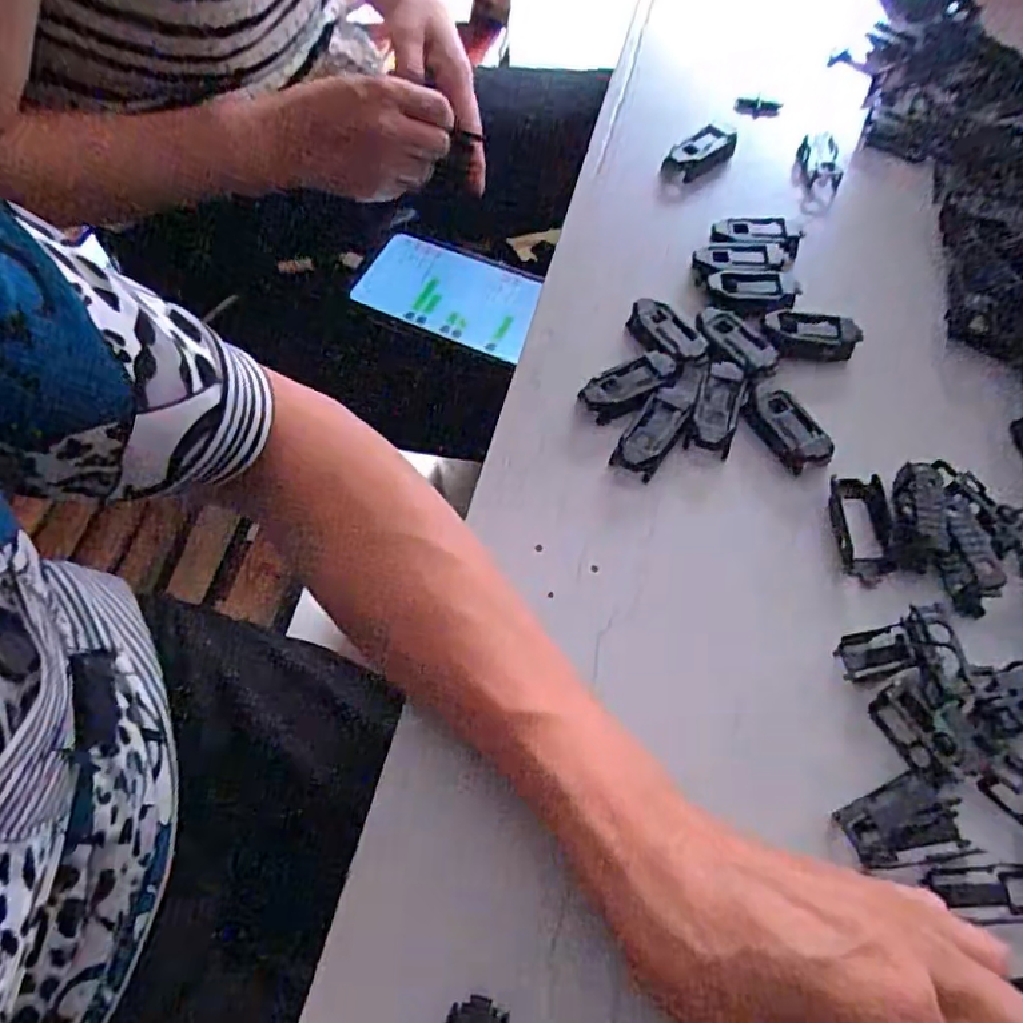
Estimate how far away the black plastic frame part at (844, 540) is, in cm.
33.9
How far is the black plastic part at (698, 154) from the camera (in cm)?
46.6
